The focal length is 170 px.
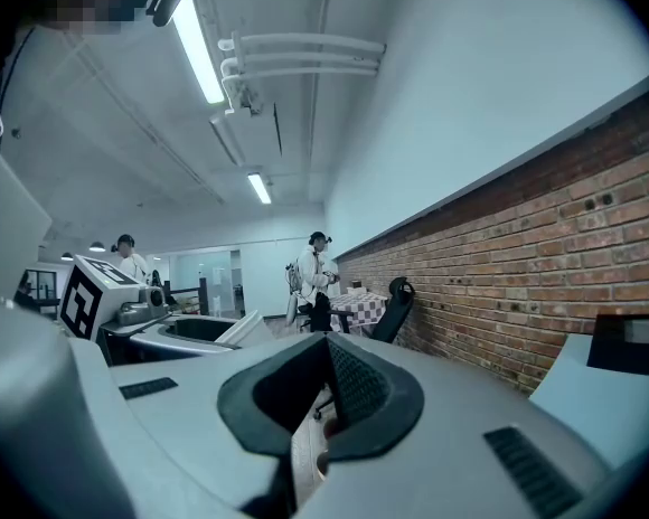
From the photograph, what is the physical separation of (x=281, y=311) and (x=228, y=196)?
3302mm

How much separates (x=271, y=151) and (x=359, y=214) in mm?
1458

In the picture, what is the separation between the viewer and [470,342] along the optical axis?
0.74m

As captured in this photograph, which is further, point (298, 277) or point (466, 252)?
point (298, 277)

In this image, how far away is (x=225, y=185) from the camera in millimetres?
3363

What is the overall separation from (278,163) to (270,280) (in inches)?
109.37

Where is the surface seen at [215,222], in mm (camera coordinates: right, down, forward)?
(-3063, -1018, 4206)

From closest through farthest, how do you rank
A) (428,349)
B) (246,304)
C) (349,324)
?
(428,349) < (349,324) < (246,304)

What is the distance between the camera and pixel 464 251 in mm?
776

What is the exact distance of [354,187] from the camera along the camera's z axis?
2.02 m

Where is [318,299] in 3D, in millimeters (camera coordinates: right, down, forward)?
(-67, 433, 1820)

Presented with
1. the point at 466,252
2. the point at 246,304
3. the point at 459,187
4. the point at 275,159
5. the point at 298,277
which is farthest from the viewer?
the point at 246,304

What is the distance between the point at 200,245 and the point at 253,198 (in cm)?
200.7

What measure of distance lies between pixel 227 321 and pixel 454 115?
1089 mm

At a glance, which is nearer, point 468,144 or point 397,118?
point 468,144

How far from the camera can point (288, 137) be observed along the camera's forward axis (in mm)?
2243

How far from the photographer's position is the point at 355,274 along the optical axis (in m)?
2.92

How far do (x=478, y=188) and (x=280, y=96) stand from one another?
2.29 meters

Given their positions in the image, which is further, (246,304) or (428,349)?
(246,304)

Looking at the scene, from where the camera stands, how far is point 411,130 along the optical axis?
83.0cm

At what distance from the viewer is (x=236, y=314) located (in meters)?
4.27

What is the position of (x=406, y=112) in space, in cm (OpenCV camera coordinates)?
(53.9, -95.9, 81.1)

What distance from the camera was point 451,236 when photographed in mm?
861
